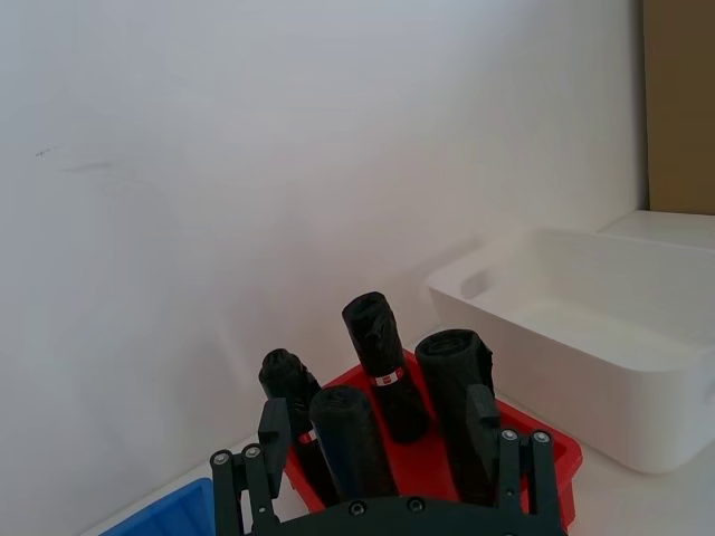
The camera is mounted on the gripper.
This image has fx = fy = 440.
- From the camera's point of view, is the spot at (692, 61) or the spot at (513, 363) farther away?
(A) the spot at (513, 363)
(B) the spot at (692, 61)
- B
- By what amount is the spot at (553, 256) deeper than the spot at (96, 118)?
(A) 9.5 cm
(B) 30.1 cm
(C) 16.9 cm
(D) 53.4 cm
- C
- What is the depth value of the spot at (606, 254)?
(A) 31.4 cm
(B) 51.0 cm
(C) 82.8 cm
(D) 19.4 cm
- B
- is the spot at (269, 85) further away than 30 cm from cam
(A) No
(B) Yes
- B
